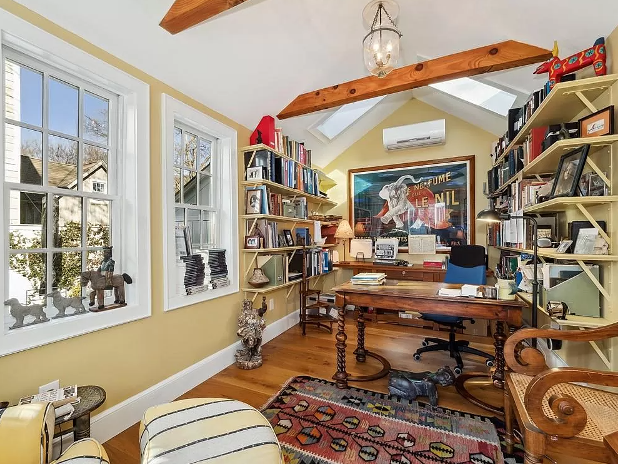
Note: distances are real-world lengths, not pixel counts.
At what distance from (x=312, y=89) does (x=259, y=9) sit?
3.43 feet

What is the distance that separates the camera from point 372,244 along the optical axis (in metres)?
4.20

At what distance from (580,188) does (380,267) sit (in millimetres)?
2268

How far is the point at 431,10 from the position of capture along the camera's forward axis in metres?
2.13

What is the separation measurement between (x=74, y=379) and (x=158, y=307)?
0.58 meters

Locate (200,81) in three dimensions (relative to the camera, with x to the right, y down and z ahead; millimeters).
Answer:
(-853, -1178, 2269)

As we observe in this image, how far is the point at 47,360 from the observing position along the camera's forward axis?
1448 mm

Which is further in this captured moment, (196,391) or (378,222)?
(378,222)

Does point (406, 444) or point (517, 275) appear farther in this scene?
point (517, 275)

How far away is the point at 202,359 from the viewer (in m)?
2.37

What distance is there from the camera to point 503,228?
3016 mm

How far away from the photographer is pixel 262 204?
287cm

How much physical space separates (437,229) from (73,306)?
12.6 feet

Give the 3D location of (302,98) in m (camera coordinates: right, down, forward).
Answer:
(-0.07, -1.41, 3.05)

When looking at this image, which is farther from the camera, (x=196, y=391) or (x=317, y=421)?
(x=196, y=391)

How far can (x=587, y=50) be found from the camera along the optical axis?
1.73 m

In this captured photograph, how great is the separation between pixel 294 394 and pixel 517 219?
7.88ft

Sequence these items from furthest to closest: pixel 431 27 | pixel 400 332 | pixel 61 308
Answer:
pixel 400 332, pixel 431 27, pixel 61 308

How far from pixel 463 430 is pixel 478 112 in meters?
3.25

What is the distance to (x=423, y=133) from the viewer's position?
3.77 meters

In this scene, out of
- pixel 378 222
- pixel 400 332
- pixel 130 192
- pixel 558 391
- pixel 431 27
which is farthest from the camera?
pixel 378 222

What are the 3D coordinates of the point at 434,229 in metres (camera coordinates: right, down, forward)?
(1.70, -0.03, 3.91)

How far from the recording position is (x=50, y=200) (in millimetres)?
1557
